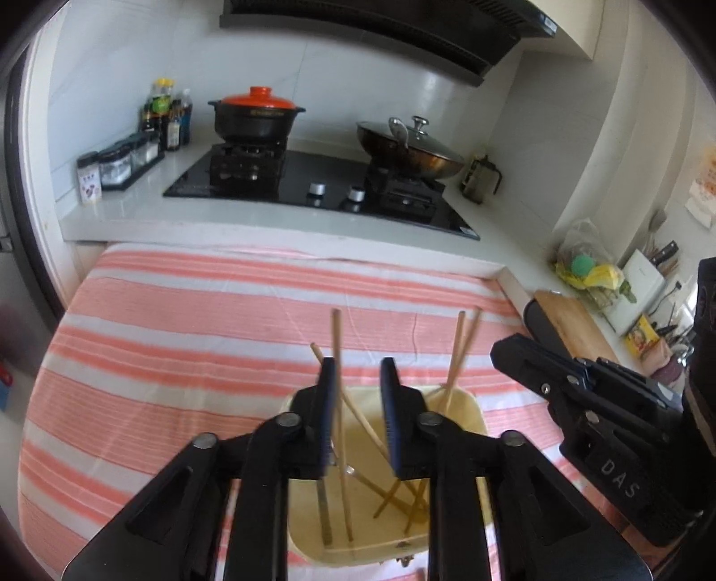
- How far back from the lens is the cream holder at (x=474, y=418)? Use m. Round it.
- Approximately 0.20 metres.
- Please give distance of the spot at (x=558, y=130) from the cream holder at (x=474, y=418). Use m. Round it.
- I get 0.92 metres.
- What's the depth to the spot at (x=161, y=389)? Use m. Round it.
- The camera is 0.25 metres from the spot at (x=161, y=389).
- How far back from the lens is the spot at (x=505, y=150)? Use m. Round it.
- Its depth is about 0.84 metres.
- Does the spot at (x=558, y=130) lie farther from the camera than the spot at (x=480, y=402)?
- yes
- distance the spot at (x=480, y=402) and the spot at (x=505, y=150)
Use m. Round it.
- My estimate is 0.94 metres.
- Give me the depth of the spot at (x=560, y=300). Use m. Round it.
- Depth: 0.52 metres.
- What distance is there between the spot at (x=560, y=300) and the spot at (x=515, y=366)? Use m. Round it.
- I get 0.57 metres.
